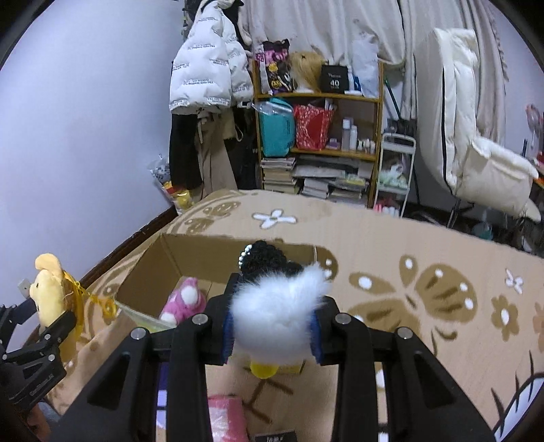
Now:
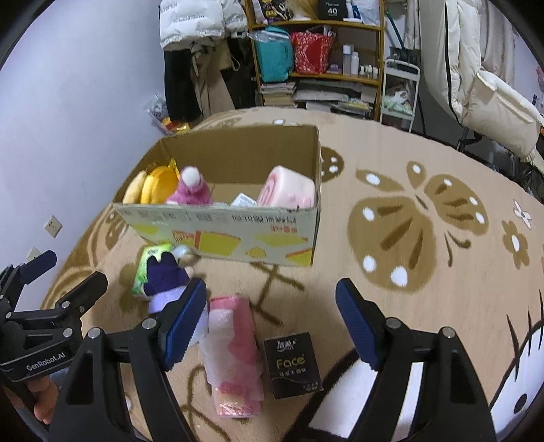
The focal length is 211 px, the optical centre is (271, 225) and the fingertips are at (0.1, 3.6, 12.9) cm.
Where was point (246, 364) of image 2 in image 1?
out of view
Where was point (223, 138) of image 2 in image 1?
[223, 246]
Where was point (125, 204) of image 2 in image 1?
[126, 305]
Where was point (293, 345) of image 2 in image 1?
[280, 440]
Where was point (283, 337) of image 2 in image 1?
[272, 434]
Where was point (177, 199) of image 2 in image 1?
[175, 312]
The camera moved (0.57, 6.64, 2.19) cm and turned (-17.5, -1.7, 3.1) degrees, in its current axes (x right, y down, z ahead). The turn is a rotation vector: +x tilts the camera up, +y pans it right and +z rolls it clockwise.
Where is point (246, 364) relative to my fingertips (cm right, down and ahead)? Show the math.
Same point in image 1: out of view, so can't triangulate
Estimated depth ≈ 16.8 cm
Right of the camera ≈ -2.4 cm
Down from the camera ≈ 13.3 cm
Offset = (right, down, depth) − fingertips = (-2.4, 13.3, 16.8) − (0.1, 3.6, 12.9) = (-2.5, 9.7, 3.9) cm
Is that point where the fingertips would close? no
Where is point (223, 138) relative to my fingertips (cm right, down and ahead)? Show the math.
Same point in image 1: (223, 246)
Lens distortion: too large to triangulate
Estimated depth ≈ 27.5 cm
Right of the camera ≈ -6.8 cm
Down from the camera ≈ -12.4 cm
Offset = (right, down, depth) − fingertips = (-6.8, -12.4, 27.5) − (0.1, 3.6, 12.9) = (-6.9, -16.0, 14.6) cm
Is that point where the fingertips would close? no
